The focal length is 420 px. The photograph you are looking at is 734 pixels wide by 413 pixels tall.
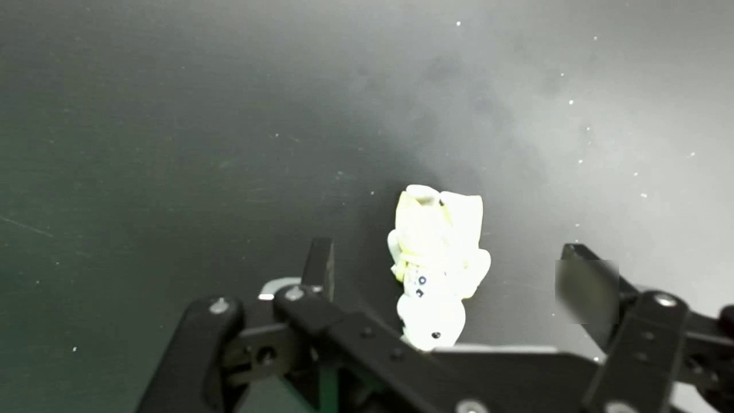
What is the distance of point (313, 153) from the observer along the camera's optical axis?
20.8 centimetres

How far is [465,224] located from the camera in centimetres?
18.5

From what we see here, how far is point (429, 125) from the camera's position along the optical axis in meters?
0.205

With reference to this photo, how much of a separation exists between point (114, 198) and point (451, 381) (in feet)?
0.667

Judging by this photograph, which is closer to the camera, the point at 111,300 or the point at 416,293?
the point at 416,293

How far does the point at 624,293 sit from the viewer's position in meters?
0.125

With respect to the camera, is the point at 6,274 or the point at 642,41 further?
the point at 6,274

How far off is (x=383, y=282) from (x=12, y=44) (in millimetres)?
213

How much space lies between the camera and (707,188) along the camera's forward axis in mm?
210

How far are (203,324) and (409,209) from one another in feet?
0.369

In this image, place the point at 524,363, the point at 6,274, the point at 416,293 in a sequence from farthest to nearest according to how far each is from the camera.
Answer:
1. the point at 6,274
2. the point at 416,293
3. the point at 524,363

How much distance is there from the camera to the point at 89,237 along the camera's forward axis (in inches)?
8.60

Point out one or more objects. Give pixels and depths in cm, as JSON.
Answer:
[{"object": "lumpy white-and-yellow figurine", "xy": [438, 247], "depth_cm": 18.8}]

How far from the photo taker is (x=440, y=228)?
7.35 inches

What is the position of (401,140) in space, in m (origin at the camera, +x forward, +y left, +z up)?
(0.206, -0.016, 0.033)

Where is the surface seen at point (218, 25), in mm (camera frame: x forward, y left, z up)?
(196, 71, 85)

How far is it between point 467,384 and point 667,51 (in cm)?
20.4

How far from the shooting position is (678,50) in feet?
0.651
